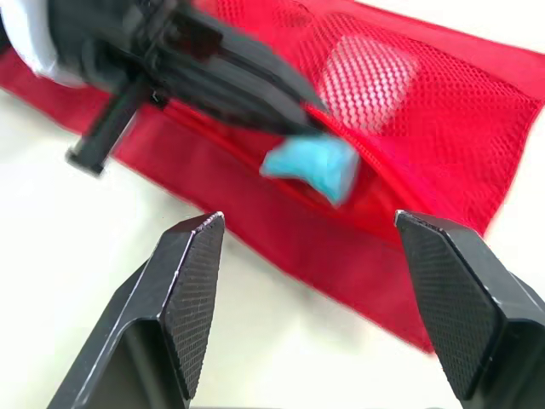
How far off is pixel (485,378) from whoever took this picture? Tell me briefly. The range from the camera to pixel (485,378) is 6.3 cm.
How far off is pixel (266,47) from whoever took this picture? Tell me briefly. The range from the camera to pixel (266,47) is 12.7 cm.
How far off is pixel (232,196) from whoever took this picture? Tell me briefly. The range from the camera to pixel (232,196) is 16.8 cm.
